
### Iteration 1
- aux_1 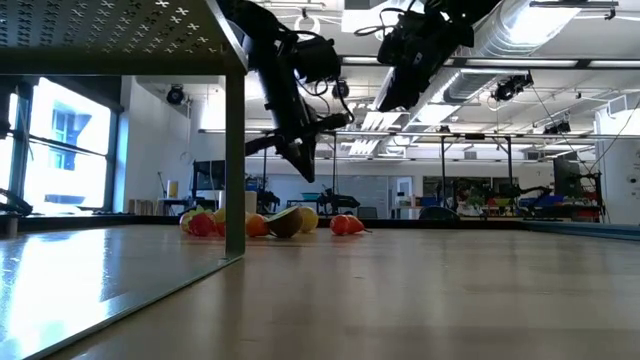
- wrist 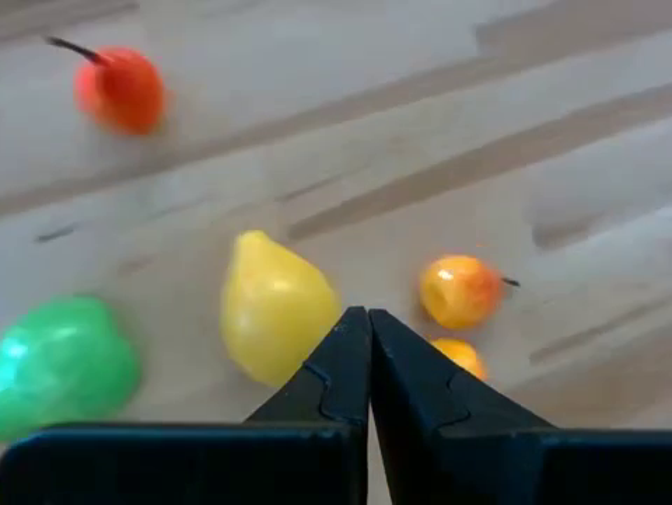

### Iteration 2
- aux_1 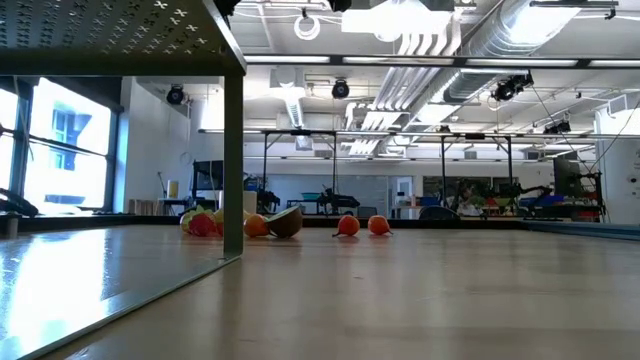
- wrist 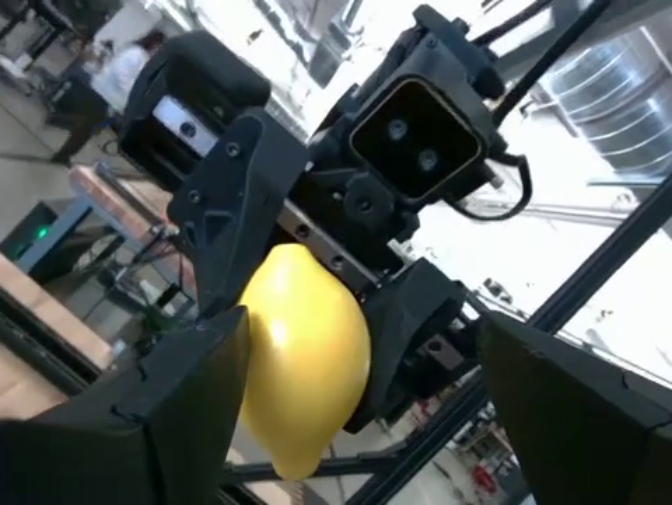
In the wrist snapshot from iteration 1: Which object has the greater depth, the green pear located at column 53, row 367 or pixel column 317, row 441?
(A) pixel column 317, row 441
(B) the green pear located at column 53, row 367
B

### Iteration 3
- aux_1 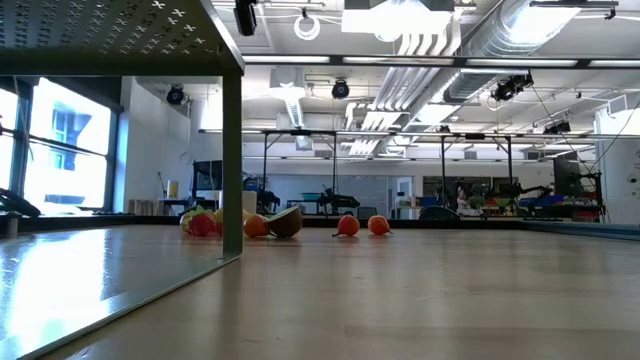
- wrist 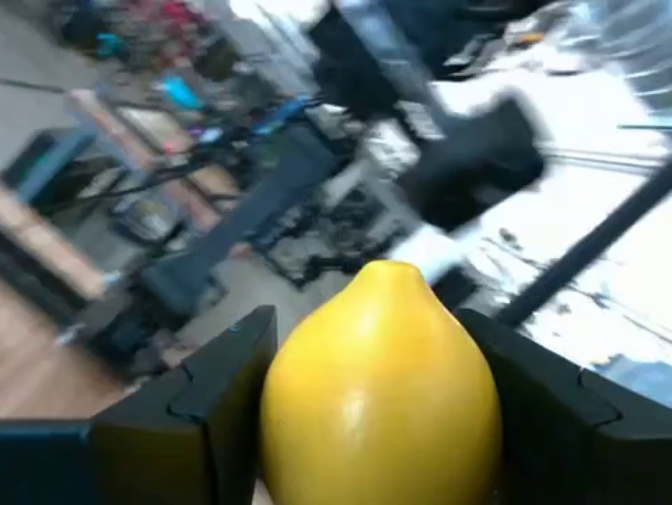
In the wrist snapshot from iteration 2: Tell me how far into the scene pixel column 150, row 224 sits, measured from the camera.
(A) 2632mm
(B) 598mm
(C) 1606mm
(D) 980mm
C
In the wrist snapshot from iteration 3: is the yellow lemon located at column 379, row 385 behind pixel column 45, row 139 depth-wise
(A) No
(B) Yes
A
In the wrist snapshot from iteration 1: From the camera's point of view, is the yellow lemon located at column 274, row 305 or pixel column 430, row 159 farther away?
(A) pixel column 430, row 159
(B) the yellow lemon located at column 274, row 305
A
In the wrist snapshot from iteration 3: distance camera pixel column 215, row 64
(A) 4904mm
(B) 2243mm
A
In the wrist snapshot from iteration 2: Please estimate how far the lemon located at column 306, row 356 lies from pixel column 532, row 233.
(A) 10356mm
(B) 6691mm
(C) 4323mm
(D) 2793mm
C
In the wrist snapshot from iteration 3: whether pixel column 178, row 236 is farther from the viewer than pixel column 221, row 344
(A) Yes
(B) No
A
